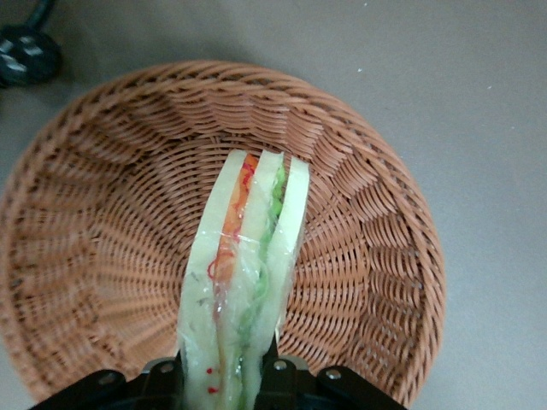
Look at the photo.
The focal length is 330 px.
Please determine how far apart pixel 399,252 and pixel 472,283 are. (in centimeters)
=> 8.8
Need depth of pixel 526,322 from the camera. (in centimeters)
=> 26.0
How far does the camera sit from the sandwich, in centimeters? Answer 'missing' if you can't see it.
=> 14.0
